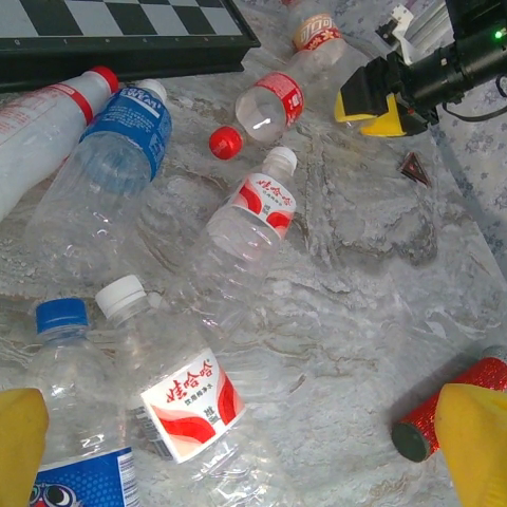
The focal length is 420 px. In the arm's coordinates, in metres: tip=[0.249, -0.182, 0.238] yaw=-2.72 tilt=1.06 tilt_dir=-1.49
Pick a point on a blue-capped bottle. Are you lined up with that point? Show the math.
Blue-capped bottle: at (72, 423)
Where the gripper would land if lowered vertically: (79, 454)
Offset right in the image ≈ -0.004 m
Offset up in the image ≈ 0.017 m
Image right, in the arm's axes = (cos(yaw), sin(yaw)) = (cos(-2.72), sin(-2.72)) = (-0.912, -0.409)
Image up, in the arm's axes = (-sin(yaw), cos(yaw)) = (0.409, -0.912)
Move = offset right × image right + offset up × image up = -0.004 × (-0.912, -0.409) + 0.017 × (0.409, -0.912) = (0.011, -0.014) m
New position = tip + move = (0.249, -0.182) + (0.011, -0.014) = (0.260, -0.196) m
Length of the move = √(0.011² + (-0.014)²) = 0.018 m
Lined up (within 0.02 m)? 0.018 < 0.02, so yes
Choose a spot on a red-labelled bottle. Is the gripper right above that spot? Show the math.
Red-labelled bottle: at (181, 397)
Where the gripper would land if lowered vertically: (79, 454)
Offset right in the image ≈ 0.053 m
Offset up in the image ≈ 0.033 m
Image right, in the arm's axes = (cos(yaw), sin(yaw)) = (cos(-2.72), sin(-2.72)) = (-0.912, -0.409)
Image up, in the arm's axes = (-sin(yaw), cos(yaw)) = (0.409, -0.912)
Move = offset right × image right + offset up × image up = 0.053 × (-0.912, -0.409) + 0.033 × (0.409, -0.912) = (-0.035, -0.052) m
New position = tip + move = (0.249, -0.182) + (-0.035, -0.052) = (0.214, -0.234) m
Length of the move = √((-0.035)² + (-0.052)²) = 0.063 m
Lined up (within 0.02 m)? 0.063 ≥ 0.02, so no
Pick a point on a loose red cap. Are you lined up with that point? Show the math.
Loose red cap: at (226, 143)
Where the gripper would land if lowered vertically: (79, 454)
Offset right in the image ≈ 0.088 m
Offset up in the image ≈ 0.273 m
Image right, in the arm's axes = (cos(yaw), sin(yaw)) = (cos(-2.72), sin(-2.72)) = (-0.912, -0.409)
Image up, in the arm's axes = (-sin(yaw), cos(yaw)) = (0.409, -0.912)
Move = offset right × image right + offset up × image up = 0.088 × (-0.912, -0.409) + 0.273 × (0.409, -0.912) = (0.031, -0.285) m
New position = tip + move = (0.249, -0.182) + (0.031, -0.285) = (0.280, -0.467) m
Length of the move = √(0.031² + (-0.285)²) = 0.287 m
Lined up (within 0.02 m)? 0.287 ≥ 0.02, so no
